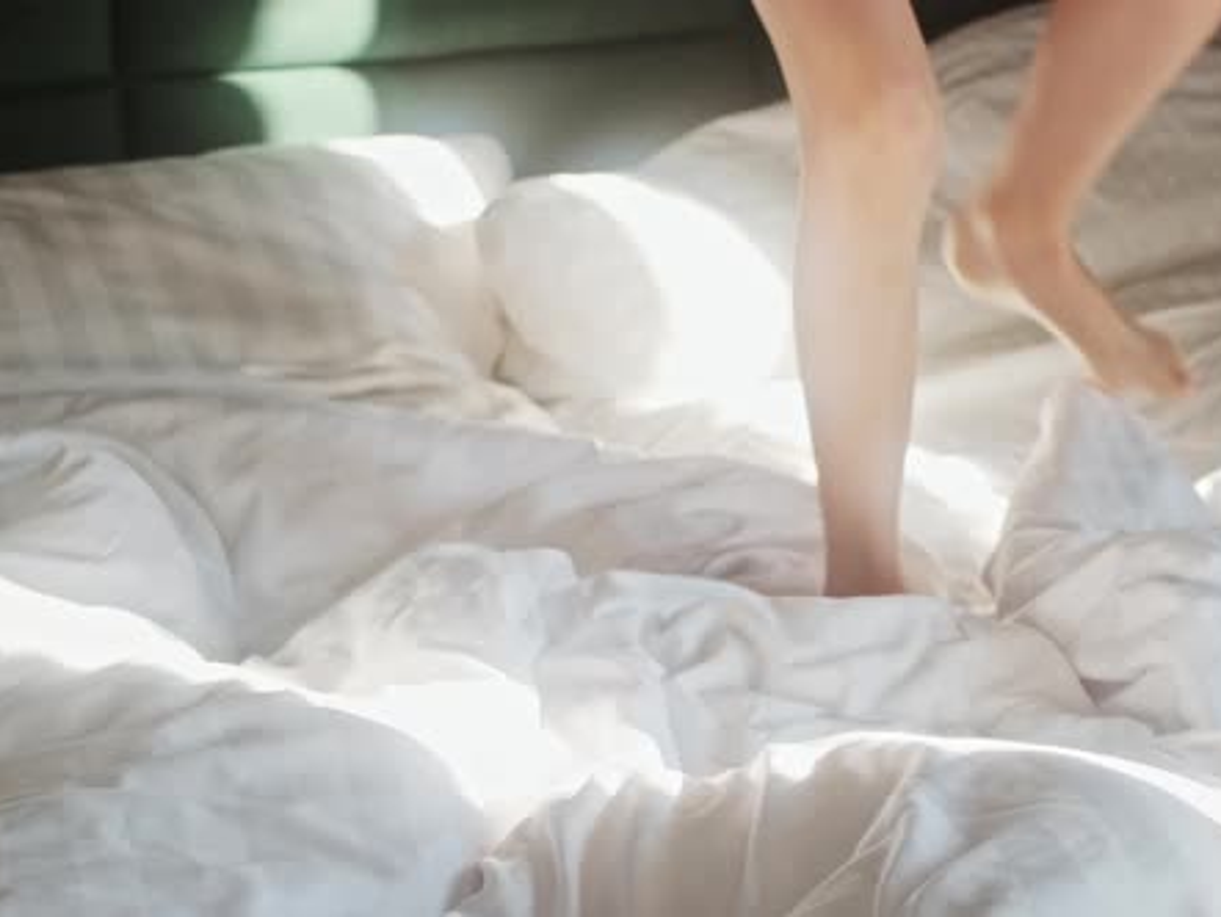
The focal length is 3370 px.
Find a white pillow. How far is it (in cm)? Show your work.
Pixel: (653, 269)
Edge pixels: (512, 327), (794, 211)
Size in the image = sqrt((794 - 512)**2 + (327 - 211)**2) = 305 px
Real size ~ 26.0 cm
Distance from the camera = focal length * real size / size in the image = 3370 * 26.0 / 305 = 287.3 cm
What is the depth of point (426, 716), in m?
2.075
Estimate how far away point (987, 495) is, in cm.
266.0
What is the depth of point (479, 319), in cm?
290.0
